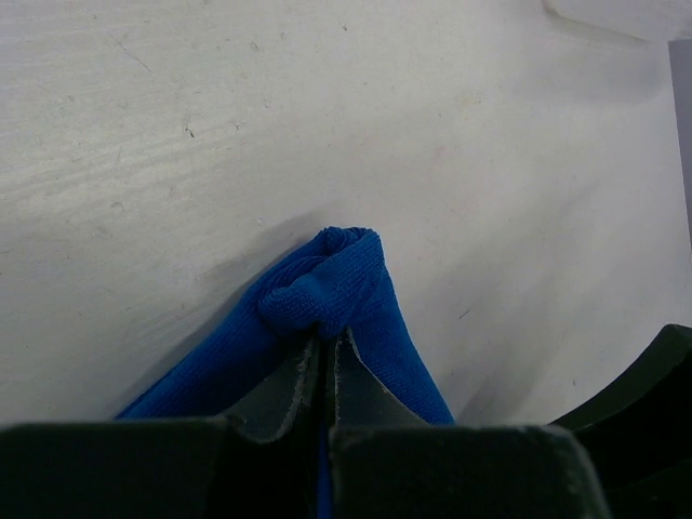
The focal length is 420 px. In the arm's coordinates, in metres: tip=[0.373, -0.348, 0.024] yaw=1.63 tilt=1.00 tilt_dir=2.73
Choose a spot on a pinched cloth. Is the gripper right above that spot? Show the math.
Pinched cloth: at (330, 283)
Going straight down, the gripper lands at: (306, 326)
Error right in the picture ≈ -0.007 m (measured parallel to the ground, though from here the point appears right of the landing spot)
Error up in the picture ≈ 0.017 m
Picture right, in the arm's axes = (cos(yaw), sin(yaw)) = (cos(1.63), sin(1.63)) = (-0.059, 0.998)
Picture up, in the arm's axes = (-sin(yaw), cos(yaw)) = (-0.998, -0.059)
Move = error right · picture right + error up · picture up = -0.007 · (-0.059, 0.998) + 0.017 · (-0.998, -0.059) = (-0.017, -0.008) m
Target = tip + move = (0.373, -0.348) + (-0.017, -0.008) = (0.356, -0.356) m
Distance to move = √((-0.017)² + (-0.008)²) = 0.019 m
Lined up (within 0.02 m)? 0.019 < 0.02, so yes
